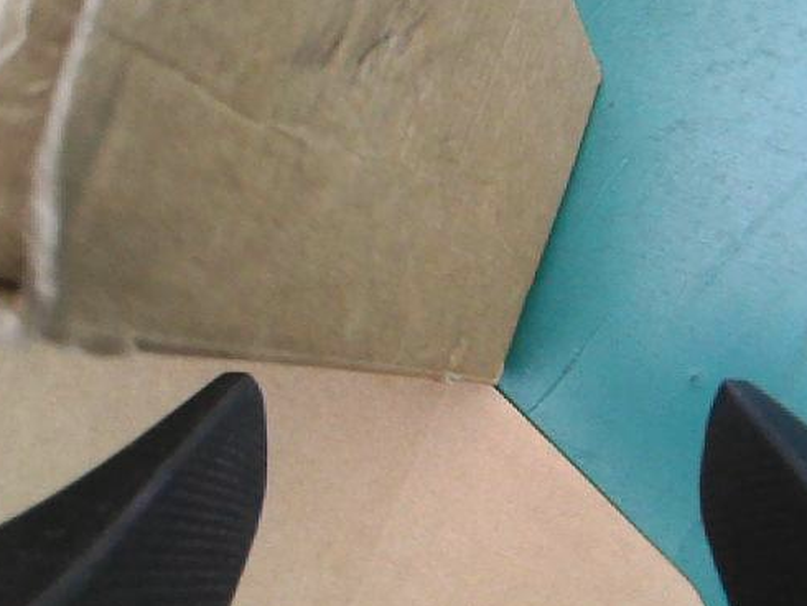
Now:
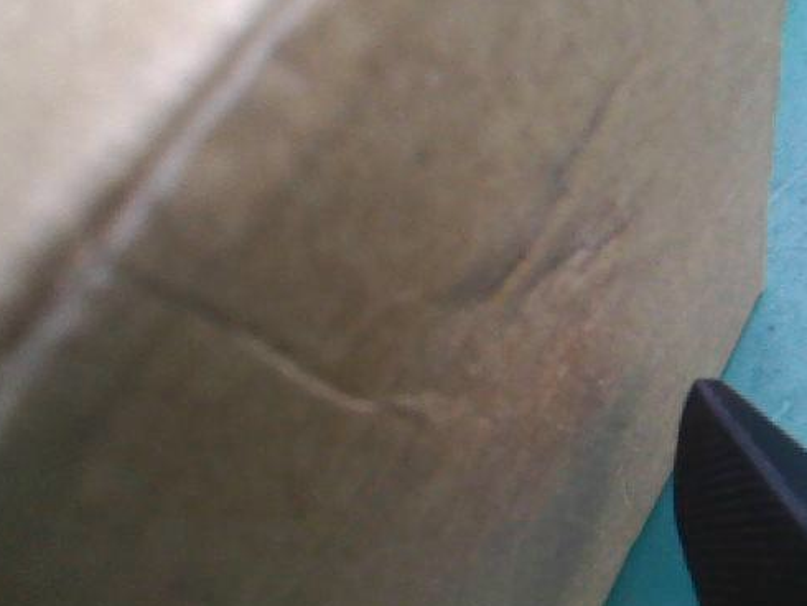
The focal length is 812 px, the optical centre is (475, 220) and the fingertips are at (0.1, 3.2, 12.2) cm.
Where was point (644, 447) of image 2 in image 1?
[510, 204]
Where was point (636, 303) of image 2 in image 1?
[461, 81]
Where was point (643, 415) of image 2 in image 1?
[500, 177]
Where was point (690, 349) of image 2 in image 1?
[531, 126]
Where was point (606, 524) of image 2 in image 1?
[493, 263]
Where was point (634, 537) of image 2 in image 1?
[528, 283]
